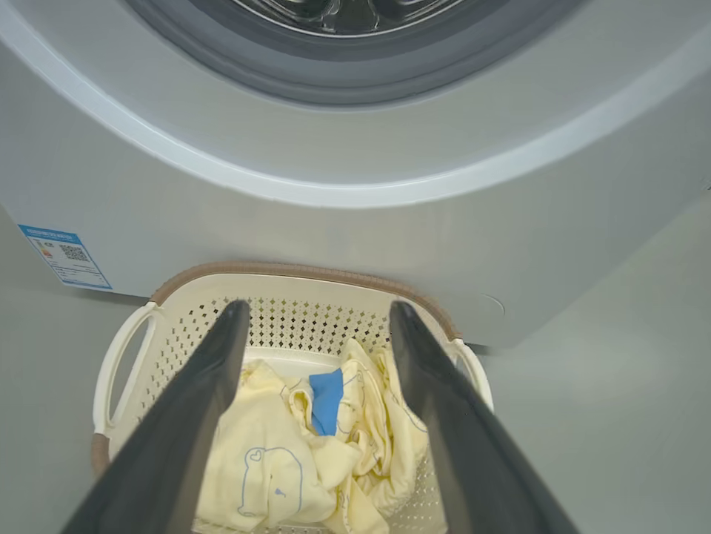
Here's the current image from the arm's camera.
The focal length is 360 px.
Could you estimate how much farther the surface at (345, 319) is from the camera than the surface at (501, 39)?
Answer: ~199 millimeters
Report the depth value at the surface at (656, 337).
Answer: ~610 millimeters
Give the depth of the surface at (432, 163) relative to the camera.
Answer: ~287 millimeters
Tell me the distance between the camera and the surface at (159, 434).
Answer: ~65 millimeters
